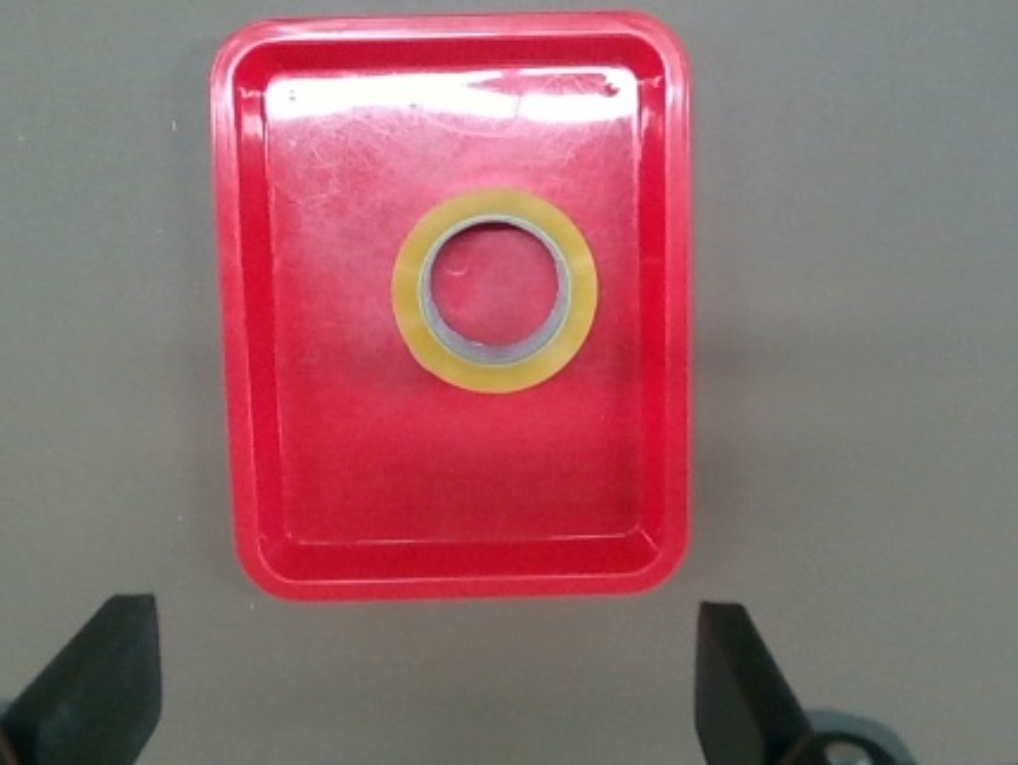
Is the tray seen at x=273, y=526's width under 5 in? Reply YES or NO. NO
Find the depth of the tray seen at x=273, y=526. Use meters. 0.544
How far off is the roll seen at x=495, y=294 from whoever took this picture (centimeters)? 54.5
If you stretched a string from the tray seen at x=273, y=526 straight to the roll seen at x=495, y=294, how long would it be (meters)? 0.191
